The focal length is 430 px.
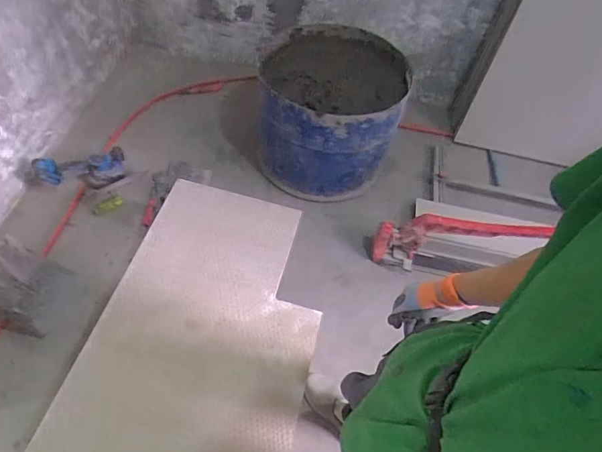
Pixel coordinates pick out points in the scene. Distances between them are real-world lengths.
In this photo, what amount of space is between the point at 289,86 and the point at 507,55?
864 millimetres

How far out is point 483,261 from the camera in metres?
1.450

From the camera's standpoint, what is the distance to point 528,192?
5.769ft

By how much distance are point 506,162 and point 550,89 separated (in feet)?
1.026

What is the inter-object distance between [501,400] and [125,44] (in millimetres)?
2205

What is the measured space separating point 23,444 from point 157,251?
26.45 inches

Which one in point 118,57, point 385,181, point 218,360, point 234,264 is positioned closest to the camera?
point 218,360

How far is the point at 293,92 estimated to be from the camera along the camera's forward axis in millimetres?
1633

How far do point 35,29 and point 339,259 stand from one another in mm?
1338

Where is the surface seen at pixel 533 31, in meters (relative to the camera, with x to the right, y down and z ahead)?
(0.851, -0.715, 1.628)

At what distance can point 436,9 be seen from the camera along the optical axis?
4.914 ft

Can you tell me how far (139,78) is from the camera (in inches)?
83.63

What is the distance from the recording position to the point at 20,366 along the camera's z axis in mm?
1269

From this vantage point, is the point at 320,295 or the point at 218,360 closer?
the point at 218,360

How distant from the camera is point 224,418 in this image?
37.02 inches

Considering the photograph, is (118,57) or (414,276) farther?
(118,57)

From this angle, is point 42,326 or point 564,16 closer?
point 42,326

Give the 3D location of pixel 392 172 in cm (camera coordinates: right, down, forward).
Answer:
(37.3, -22.0, 178.6)

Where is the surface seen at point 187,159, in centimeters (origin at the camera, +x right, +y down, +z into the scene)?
(-50.8, -29.7, 191.4)

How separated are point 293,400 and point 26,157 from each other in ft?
4.493

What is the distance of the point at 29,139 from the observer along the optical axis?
1.564 m

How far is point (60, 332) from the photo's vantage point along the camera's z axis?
1359mm

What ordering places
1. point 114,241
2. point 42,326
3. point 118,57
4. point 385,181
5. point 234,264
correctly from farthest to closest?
point 118,57 → point 385,181 → point 114,241 → point 42,326 → point 234,264
